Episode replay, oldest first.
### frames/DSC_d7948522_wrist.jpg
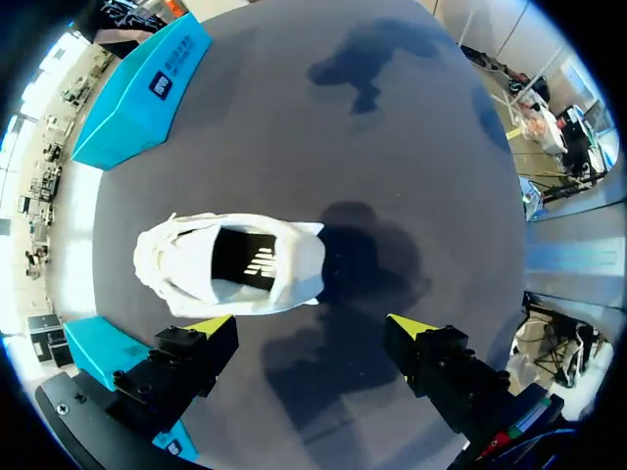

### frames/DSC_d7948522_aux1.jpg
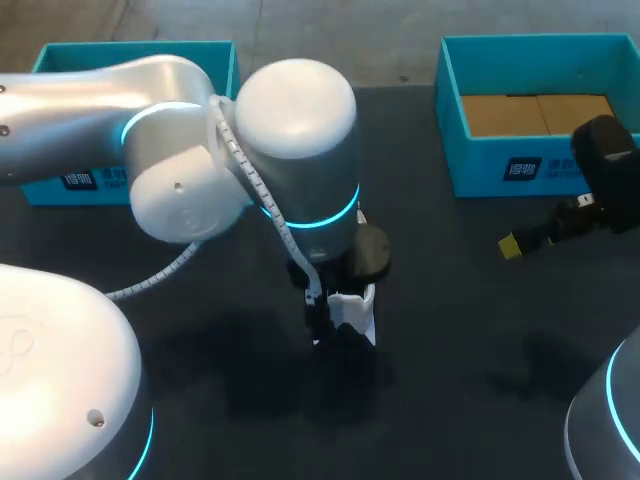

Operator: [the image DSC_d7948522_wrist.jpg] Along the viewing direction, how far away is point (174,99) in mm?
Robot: 286
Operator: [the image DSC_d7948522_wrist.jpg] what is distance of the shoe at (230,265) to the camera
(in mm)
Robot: 210
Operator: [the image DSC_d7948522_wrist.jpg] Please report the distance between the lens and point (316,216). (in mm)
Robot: 248
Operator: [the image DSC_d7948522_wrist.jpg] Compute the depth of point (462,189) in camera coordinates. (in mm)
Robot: 223
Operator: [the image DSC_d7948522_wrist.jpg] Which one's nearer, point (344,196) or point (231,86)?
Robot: point (344,196)
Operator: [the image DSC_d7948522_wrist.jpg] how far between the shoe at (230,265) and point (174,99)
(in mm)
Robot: 387
